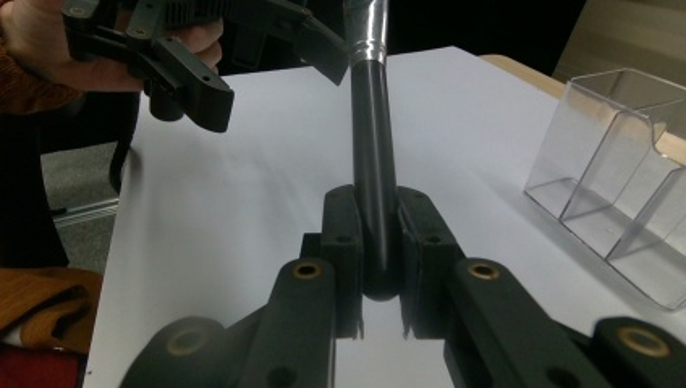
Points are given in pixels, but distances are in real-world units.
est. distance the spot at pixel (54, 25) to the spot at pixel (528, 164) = 15 inches
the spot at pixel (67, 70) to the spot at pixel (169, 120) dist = 3 inches
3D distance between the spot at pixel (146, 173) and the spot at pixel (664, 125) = 16 inches
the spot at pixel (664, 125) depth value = 9 inches
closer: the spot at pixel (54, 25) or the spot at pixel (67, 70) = the spot at pixel (54, 25)
